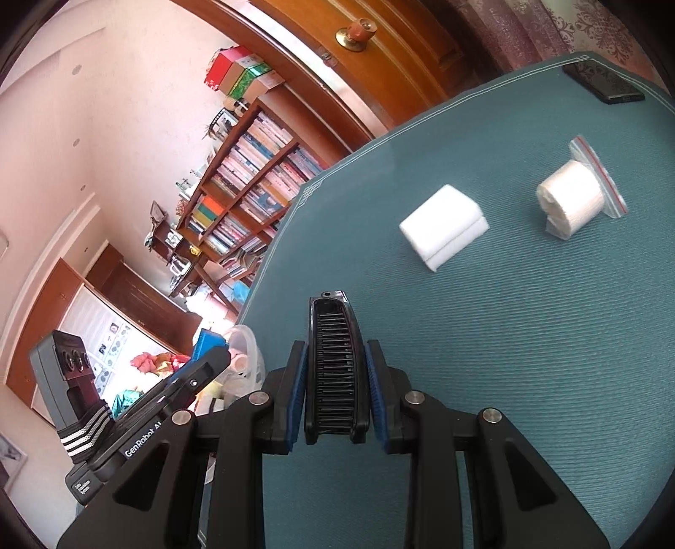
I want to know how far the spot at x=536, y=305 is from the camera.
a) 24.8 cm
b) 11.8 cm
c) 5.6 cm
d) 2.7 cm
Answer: b)
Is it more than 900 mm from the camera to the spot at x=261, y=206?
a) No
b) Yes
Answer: b)
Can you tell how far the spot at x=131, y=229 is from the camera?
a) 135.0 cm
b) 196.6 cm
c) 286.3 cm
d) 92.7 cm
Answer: c)
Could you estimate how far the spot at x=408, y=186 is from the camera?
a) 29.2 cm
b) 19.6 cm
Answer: a)
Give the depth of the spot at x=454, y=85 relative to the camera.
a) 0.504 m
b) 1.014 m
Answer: a)
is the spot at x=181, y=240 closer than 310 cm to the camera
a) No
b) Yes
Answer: b)
